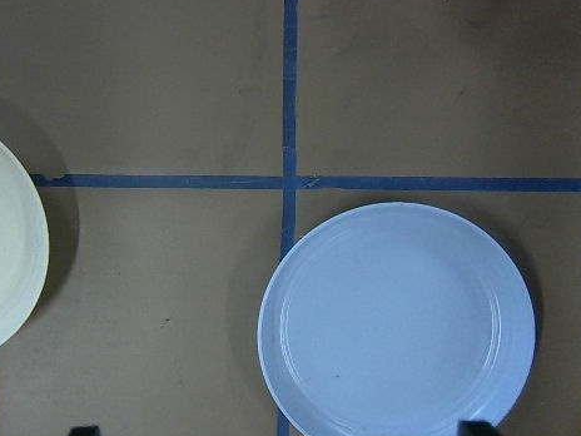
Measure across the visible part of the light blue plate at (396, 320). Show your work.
Actual span ≈ 20.1 cm
Edge pixels: (283, 410), (508, 255)
Apparent span = √((508 - 283)² + (410 - 255)²) = 273 px
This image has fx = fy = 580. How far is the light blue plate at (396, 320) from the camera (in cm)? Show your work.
Distance from the camera = focal length · actual span / apparent span = 580 · 20.1 / 273 = 42.7 cm
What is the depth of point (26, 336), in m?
0.476
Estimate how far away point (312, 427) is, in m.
0.451
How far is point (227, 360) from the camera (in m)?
0.466
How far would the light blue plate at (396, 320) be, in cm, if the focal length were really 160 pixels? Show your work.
Distance from the camera = focal length · actual span / apparent span = 160 · 20.1 / 273 = 11.8 cm
